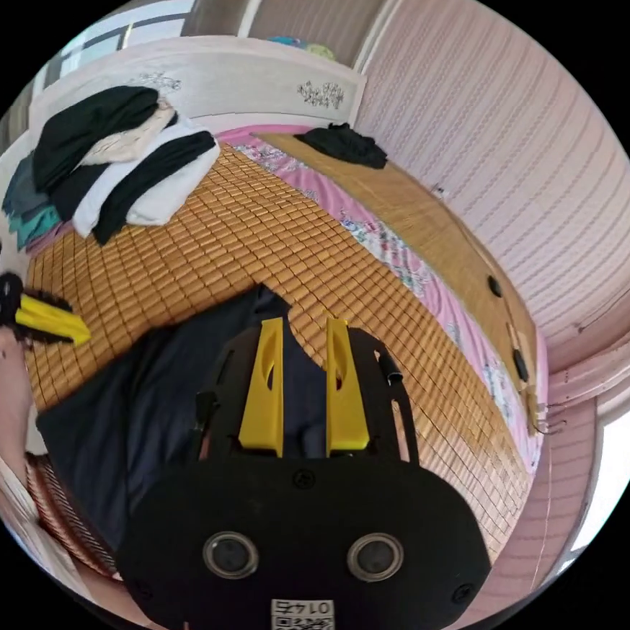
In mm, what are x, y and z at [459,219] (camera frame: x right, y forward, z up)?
(1012, 1122, 666)

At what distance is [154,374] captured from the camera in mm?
236

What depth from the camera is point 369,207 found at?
0.714 meters

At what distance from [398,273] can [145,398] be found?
65.8 centimetres

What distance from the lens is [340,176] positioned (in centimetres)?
78.4

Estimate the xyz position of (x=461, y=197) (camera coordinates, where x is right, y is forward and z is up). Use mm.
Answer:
(1041, 1080, 826)

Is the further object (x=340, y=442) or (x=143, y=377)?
(x=143, y=377)

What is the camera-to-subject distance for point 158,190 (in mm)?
329

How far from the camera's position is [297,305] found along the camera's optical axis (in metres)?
0.408

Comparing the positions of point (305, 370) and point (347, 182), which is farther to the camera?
point (347, 182)

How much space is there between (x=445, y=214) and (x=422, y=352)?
1090 millimetres

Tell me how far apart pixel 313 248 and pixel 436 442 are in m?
0.553

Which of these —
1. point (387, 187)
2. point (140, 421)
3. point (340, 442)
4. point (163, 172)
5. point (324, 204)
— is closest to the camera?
point (340, 442)

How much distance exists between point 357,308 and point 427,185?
1.407m

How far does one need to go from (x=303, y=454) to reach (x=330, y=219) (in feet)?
1.990

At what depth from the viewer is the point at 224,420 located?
0.061 meters

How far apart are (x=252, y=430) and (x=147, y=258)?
1.566 feet

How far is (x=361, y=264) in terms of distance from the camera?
531 mm

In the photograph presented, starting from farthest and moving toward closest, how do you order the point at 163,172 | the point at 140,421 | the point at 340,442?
the point at 163,172 → the point at 140,421 → the point at 340,442

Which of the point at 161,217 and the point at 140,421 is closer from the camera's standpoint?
the point at 140,421

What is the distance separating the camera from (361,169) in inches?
36.22

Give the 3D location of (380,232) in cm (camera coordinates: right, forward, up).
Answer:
(22.7, 65.0, 28.4)

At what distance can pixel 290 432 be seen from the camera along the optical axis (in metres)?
0.294
